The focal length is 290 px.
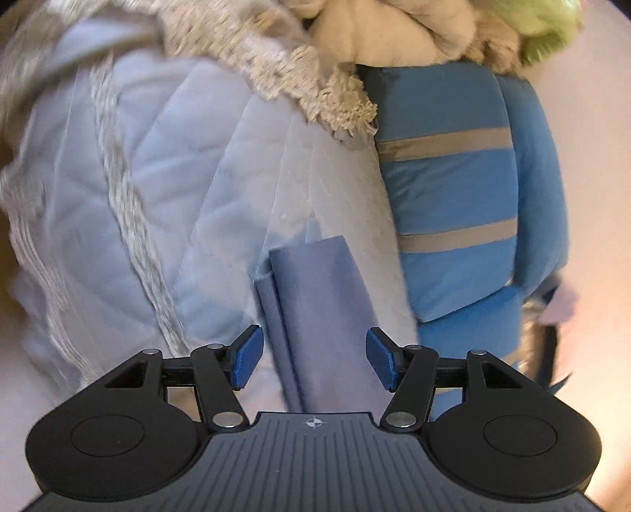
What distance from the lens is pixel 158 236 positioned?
11.0 centimetres

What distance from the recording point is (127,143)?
9.9 cm

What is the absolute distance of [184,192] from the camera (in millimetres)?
122

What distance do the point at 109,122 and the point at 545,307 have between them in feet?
3.282

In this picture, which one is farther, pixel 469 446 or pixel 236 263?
pixel 236 263

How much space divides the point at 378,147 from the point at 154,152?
1.602 feet

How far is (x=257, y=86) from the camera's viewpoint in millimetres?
164

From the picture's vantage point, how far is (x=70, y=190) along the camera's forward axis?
0.086m

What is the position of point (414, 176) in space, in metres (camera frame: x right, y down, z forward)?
(0.190, -0.168, 0.516)

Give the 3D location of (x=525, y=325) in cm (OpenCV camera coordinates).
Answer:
(63.1, 18.2, 69.9)

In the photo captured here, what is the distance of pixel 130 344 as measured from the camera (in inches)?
3.83

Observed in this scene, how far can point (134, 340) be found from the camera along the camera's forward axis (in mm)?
99

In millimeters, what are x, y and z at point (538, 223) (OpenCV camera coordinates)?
(572, -106, 584)

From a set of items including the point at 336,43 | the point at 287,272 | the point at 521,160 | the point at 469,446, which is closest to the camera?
the point at 469,446

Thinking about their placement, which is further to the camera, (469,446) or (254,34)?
(254,34)

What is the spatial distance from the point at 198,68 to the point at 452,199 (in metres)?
0.518

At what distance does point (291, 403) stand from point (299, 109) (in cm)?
21.8

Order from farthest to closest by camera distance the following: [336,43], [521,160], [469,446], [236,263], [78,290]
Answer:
[521,160], [336,43], [236,263], [78,290], [469,446]

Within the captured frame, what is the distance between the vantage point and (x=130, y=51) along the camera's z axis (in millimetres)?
91

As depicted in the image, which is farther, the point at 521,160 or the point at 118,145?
the point at 521,160

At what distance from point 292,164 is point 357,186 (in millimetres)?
195

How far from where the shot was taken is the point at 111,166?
0.310 feet

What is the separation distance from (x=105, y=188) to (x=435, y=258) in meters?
0.581
